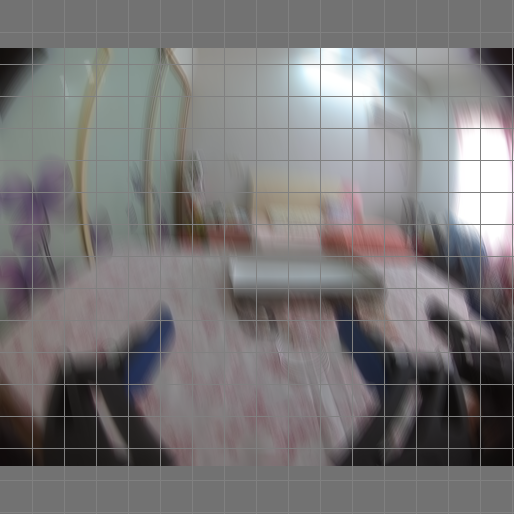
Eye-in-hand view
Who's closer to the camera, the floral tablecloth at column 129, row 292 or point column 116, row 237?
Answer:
the floral tablecloth at column 129, row 292
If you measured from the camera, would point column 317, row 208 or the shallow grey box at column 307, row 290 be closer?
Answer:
the shallow grey box at column 307, row 290
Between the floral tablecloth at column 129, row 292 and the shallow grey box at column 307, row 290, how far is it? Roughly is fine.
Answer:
13 inches
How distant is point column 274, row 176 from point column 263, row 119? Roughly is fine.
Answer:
30 inches
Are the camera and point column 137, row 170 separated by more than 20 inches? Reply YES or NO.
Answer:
YES
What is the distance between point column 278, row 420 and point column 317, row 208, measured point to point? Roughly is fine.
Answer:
97 inches
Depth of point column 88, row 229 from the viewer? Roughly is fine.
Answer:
28 inches
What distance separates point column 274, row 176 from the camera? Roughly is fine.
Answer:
87 inches
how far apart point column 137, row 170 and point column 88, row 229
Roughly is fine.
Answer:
29 inches
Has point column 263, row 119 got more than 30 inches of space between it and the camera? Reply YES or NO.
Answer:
YES
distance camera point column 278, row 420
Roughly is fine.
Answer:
6 inches
